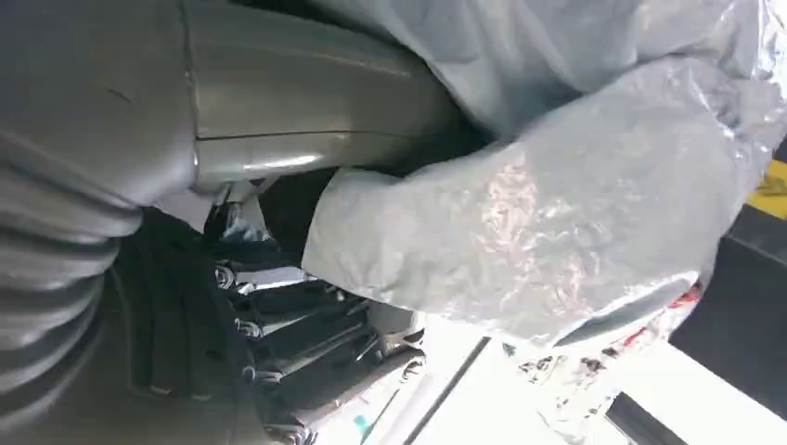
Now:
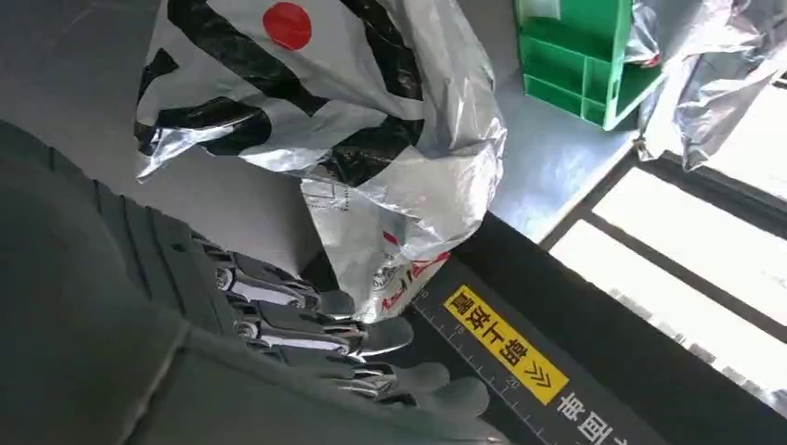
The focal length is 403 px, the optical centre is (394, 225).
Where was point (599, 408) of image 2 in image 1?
out of view
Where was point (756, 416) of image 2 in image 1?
out of view
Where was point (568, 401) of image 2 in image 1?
out of view
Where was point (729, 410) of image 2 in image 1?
out of view
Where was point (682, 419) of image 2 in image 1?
out of view
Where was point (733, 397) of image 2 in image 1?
out of view
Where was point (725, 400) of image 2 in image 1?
out of view
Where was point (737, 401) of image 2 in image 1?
out of view
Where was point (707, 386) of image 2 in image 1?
out of view
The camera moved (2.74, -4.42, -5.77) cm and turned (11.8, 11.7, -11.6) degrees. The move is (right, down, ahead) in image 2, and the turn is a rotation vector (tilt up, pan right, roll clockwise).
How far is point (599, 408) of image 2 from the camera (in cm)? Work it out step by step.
In image 1: out of view, so can't triangulate
Depth ≈ 23.0 cm
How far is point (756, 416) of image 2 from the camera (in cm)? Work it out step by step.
In image 1: out of view, so can't triangulate
Depth ≈ 20.3 cm
